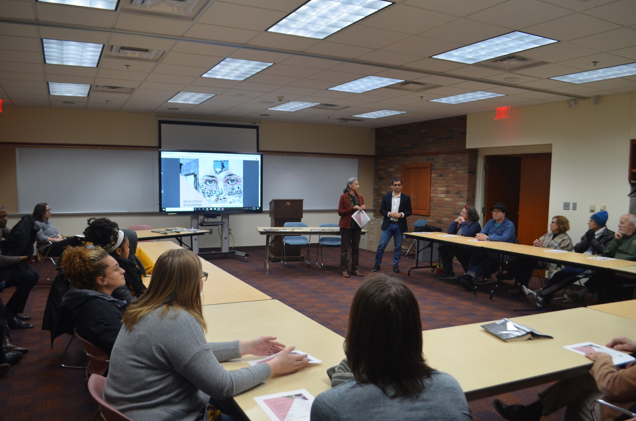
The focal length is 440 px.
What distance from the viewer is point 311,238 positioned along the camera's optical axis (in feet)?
33.7

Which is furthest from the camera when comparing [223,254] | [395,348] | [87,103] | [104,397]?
[223,254]

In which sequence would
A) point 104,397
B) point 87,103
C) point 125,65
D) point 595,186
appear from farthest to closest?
point 87,103, point 595,186, point 125,65, point 104,397

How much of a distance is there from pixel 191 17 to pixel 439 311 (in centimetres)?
396

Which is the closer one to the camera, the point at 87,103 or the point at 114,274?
the point at 114,274

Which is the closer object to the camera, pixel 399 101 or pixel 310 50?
pixel 310 50

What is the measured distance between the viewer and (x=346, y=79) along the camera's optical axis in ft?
18.5

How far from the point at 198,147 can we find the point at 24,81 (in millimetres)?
3587

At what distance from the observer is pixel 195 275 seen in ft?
5.43

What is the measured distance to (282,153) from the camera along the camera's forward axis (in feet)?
32.2

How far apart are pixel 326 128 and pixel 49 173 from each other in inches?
223

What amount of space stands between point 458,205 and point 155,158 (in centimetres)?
597

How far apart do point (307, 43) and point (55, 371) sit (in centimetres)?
350

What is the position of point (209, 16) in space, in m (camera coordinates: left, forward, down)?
(0.86, 3.52, -1.54)

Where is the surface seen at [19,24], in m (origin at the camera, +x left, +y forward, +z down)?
(2.44, 3.64, -1.53)

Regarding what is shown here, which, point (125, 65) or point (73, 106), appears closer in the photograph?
point (125, 65)

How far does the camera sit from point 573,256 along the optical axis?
505cm

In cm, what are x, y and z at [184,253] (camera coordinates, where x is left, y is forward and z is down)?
(51, 168, 16)

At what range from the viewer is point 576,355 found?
78.8 inches

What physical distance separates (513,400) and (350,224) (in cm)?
421

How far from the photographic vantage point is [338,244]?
25.1 feet

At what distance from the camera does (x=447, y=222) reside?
341 inches

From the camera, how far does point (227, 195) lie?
8.99 metres
